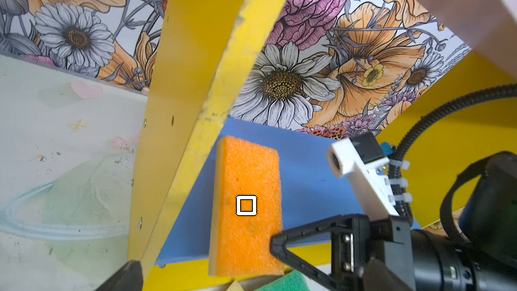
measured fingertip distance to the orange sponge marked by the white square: 11.7 cm.
